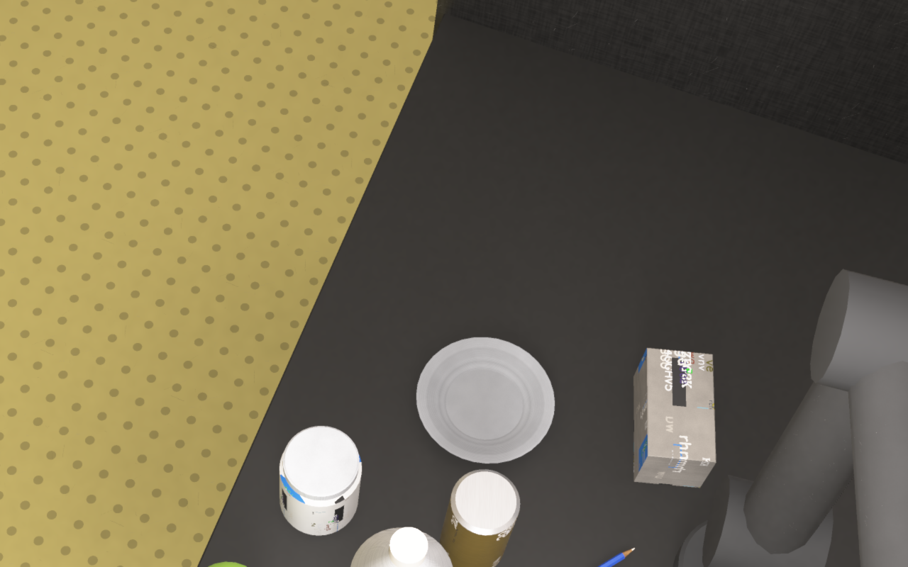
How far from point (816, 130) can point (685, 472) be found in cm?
51.0

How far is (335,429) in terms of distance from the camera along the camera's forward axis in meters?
1.444

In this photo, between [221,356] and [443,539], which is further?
[221,356]

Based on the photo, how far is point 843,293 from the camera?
44.17 inches

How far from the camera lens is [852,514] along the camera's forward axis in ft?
5.145

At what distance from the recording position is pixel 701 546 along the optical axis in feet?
4.909

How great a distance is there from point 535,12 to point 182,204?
827 mm

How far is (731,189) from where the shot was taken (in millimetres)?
1761

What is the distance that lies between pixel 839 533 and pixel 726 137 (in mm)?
504

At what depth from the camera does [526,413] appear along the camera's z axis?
5.190 feet

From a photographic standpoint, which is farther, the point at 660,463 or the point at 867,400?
the point at 660,463

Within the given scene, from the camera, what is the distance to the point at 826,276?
1.714 m

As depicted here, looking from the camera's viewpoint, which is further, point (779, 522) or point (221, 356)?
point (221, 356)

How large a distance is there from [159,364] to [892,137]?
3.663ft

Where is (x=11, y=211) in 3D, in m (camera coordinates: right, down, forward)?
(-0.699, -0.114, 2.357)

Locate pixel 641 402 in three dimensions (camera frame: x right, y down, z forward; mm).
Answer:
(197, 124, 1563)

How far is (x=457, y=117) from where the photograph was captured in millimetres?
1774
